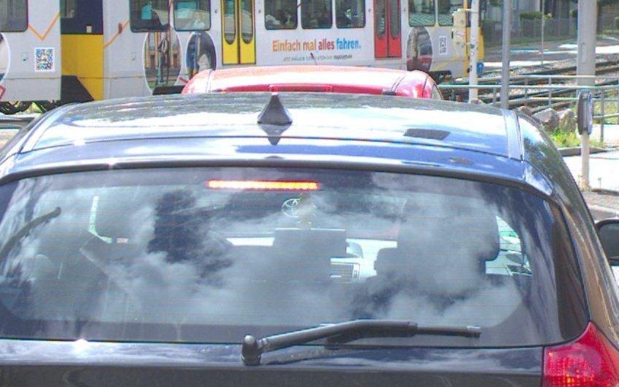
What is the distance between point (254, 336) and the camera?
4604mm

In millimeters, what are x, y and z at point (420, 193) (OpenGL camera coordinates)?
(206, 0, -4658)

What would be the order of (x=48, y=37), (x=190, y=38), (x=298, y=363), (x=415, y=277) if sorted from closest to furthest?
(x=298, y=363)
(x=415, y=277)
(x=48, y=37)
(x=190, y=38)

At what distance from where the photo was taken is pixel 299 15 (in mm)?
55706

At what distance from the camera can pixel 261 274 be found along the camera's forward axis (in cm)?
508

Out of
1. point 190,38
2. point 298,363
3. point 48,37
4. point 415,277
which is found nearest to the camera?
point 298,363

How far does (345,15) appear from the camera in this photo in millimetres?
58092

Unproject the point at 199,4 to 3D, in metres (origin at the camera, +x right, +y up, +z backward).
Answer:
(-2.30, 3.92, -52.05)

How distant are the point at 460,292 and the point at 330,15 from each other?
5219 cm

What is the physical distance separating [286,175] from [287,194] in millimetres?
54

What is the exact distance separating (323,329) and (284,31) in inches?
1982

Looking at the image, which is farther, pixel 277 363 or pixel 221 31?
pixel 221 31

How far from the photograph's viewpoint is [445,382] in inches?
176

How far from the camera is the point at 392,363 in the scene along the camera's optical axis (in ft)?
14.5

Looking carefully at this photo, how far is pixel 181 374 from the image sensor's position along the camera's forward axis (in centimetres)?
445

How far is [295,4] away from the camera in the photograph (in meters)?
55.6

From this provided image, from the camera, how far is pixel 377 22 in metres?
60.4

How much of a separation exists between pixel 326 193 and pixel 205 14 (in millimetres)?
47760

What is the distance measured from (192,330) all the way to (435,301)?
477 millimetres

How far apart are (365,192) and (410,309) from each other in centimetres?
50

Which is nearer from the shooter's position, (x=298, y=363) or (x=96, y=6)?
(x=298, y=363)

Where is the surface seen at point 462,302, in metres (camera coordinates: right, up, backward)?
(0.30, -0.22, -5.00)

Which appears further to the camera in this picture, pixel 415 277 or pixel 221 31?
pixel 221 31
